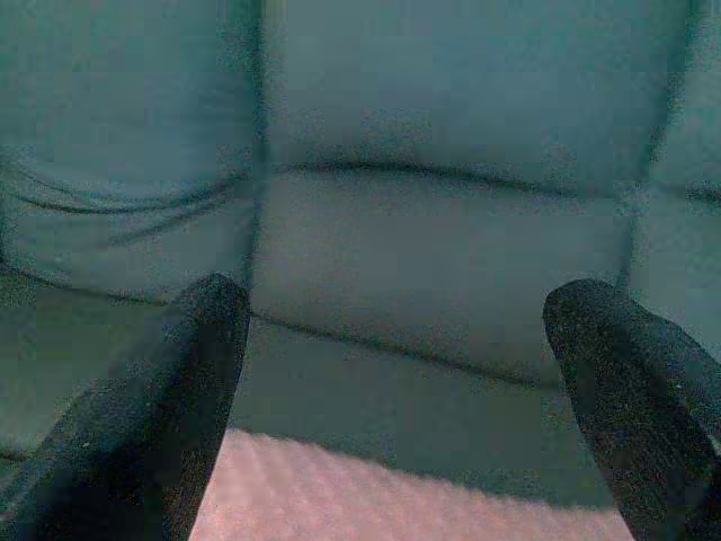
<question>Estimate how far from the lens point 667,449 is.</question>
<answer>Maybe 6.3 centimeters.</answer>
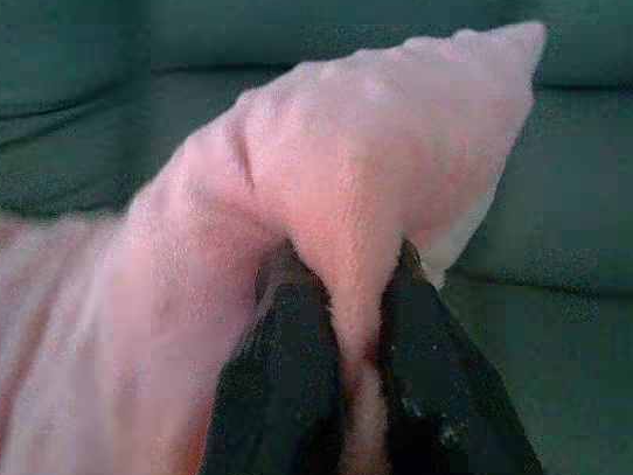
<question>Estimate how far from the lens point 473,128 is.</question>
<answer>Maybe 12.0 centimeters.</answer>
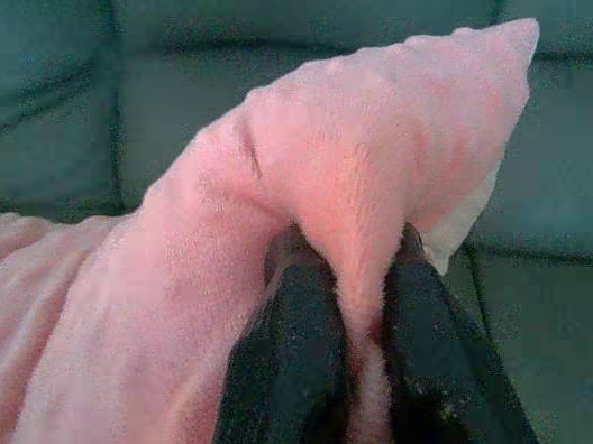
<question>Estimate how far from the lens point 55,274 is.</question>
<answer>Maybe 14.6 centimeters.</answer>
